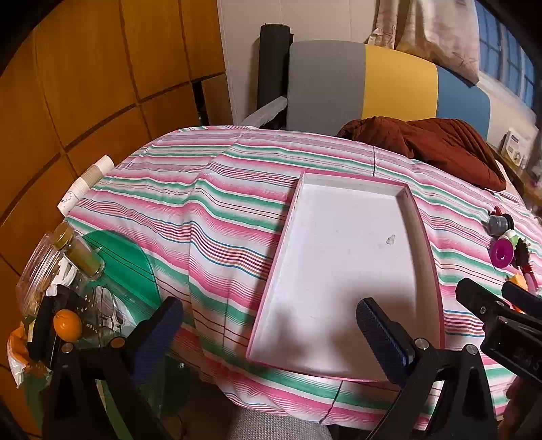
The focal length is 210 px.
Q: What's the depth to pixel (314, 105)? No need to be exact.
A: 861 millimeters
Q: what depth is pixel (223, 217) at
No need to be exact.
A: 318 millimeters
Q: What depth does the camera see pixel (316, 131) at? No need to be exact.
A: 942 millimeters
Q: Is pixel (392, 220) nearer than 220 millimeters to the camera or not? Reply YES or NO.
A: NO
